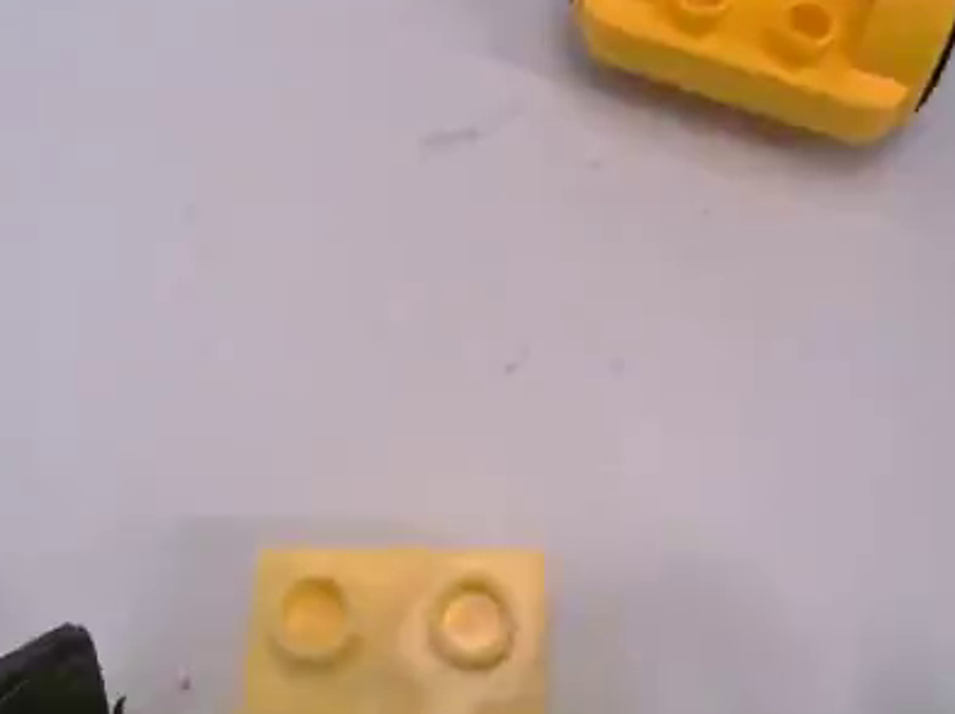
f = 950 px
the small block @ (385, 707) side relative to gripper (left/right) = Left
